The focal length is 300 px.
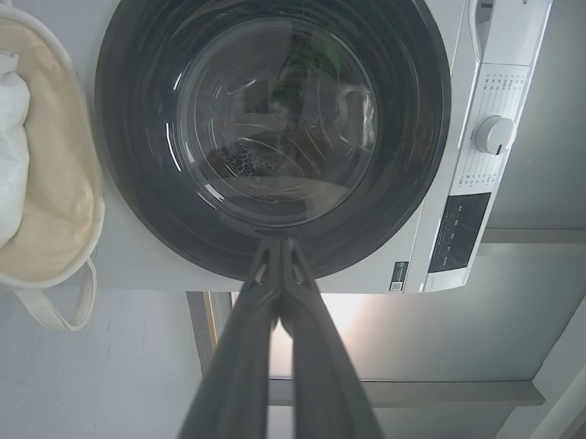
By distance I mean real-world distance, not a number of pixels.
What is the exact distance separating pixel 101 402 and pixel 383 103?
1013 mm

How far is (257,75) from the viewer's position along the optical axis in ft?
1.424

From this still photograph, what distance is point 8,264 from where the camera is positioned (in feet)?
1.086

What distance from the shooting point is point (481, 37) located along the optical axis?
0.380 meters

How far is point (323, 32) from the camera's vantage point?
1.301 feet

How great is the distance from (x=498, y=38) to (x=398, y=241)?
325 millimetres

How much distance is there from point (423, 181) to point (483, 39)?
0.199 metres

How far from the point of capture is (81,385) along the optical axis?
731 mm

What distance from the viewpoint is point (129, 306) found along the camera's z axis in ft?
3.109

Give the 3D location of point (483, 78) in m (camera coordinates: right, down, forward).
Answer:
(0.262, -0.194, 0.407)

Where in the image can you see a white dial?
(494,135)

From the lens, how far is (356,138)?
0.461 metres

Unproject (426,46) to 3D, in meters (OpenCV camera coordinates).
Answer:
(0.165, -0.215, 0.365)

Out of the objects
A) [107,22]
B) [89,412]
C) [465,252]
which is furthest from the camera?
[89,412]

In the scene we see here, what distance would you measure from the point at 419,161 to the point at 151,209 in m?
0.408

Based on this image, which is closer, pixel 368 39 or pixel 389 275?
pixel 368 39

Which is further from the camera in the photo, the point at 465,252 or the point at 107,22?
the point at 465,252

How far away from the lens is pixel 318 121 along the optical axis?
0.457 metres
